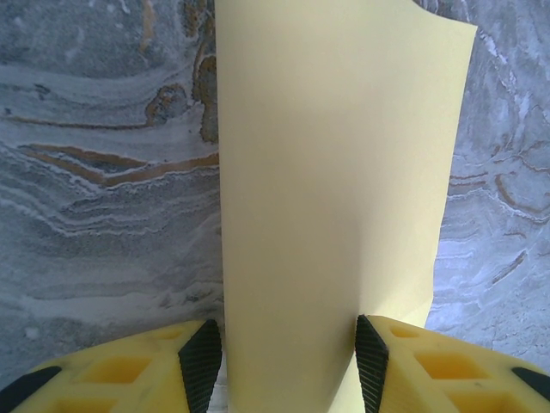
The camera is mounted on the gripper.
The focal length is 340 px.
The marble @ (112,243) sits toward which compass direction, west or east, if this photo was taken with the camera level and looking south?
east

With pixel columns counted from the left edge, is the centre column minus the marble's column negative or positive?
positive

